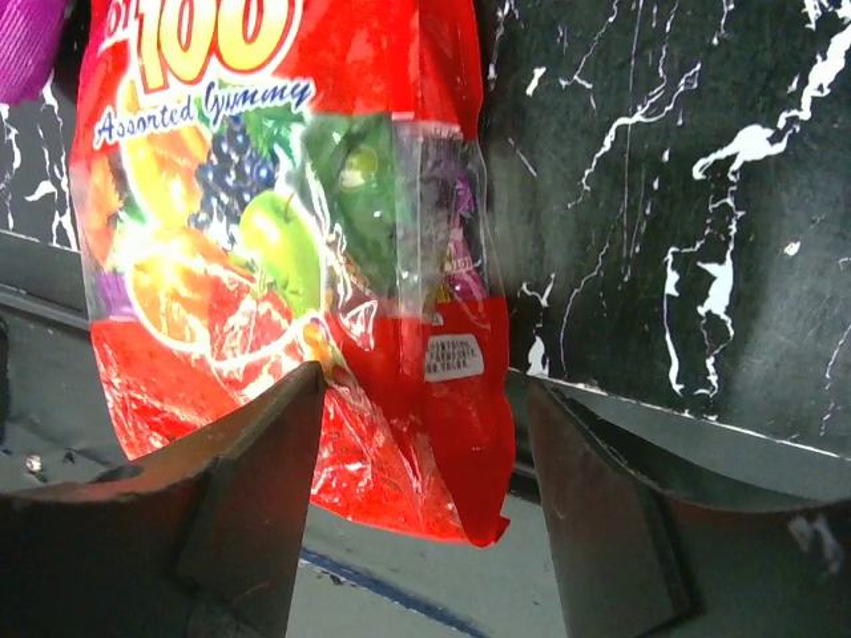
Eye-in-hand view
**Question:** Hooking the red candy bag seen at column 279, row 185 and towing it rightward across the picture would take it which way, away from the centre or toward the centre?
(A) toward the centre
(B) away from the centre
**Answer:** (A) toward the centre

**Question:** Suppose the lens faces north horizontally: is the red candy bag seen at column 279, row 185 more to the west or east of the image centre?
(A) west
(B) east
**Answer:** (A) west

